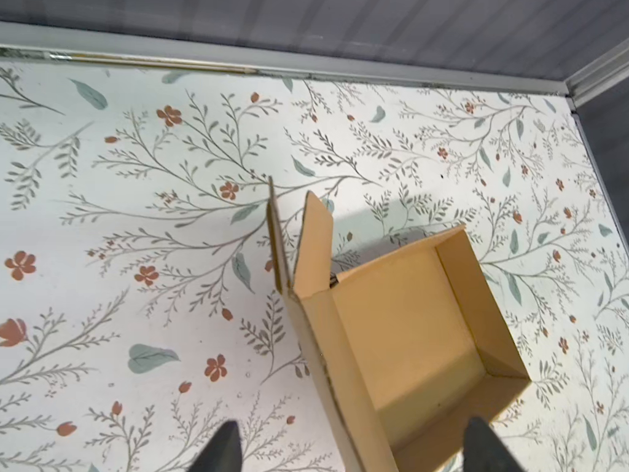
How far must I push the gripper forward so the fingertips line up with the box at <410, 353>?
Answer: About 21.5 cm.
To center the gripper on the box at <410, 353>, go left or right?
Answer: Right.
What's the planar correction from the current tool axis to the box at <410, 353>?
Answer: Right 5.4 cm, down 19.2 cm.
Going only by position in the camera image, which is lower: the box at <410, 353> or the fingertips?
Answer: The fingertips.
